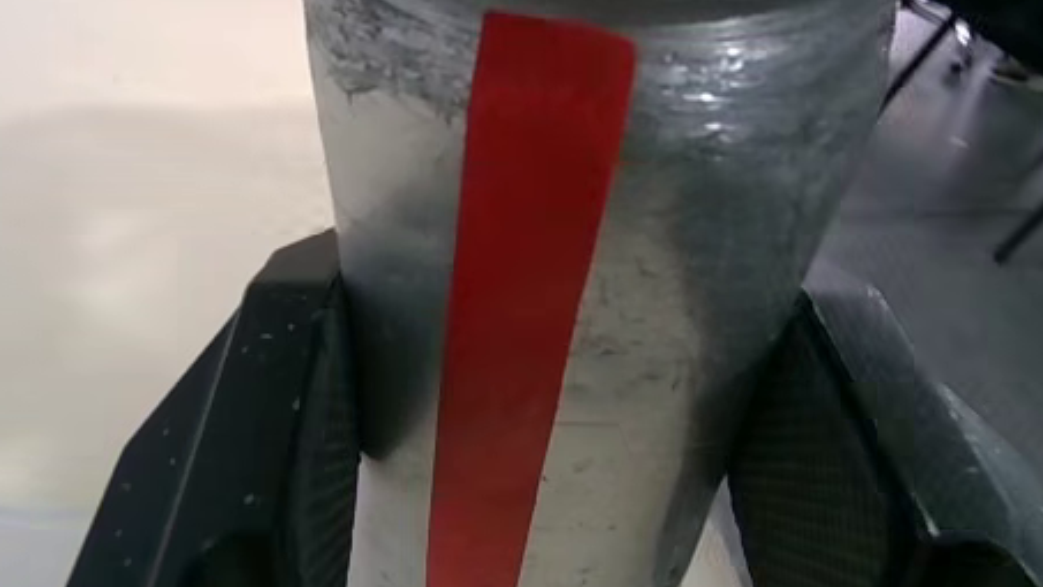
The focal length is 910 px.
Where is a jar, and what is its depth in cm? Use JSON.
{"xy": [530, 339], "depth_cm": 6.6}
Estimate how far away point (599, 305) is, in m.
0.064
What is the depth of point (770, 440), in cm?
7.8
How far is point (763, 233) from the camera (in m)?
0.064
